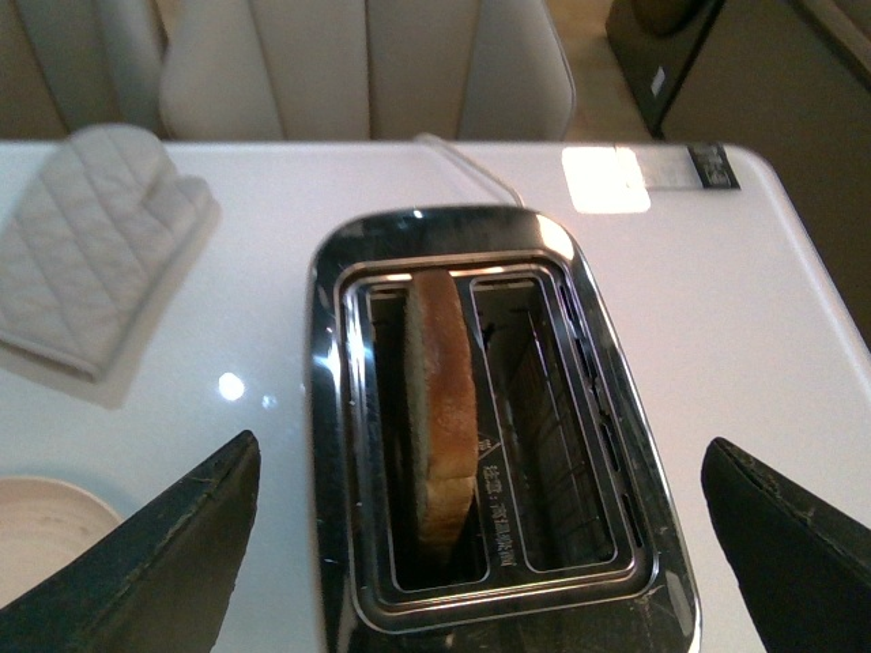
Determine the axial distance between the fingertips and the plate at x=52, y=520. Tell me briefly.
7.2 inches along the approach axis.
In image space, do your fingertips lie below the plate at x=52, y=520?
No.
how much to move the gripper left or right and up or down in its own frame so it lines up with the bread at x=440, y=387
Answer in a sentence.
The gripper should go 0.2 inches to the left and 2.2 inches down.
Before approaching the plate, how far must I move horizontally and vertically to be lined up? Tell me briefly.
10.9 inches to the left and 9.1 inches down.
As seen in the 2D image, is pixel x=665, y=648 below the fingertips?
Yes.
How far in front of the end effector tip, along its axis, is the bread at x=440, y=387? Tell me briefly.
3.9 inches forward.
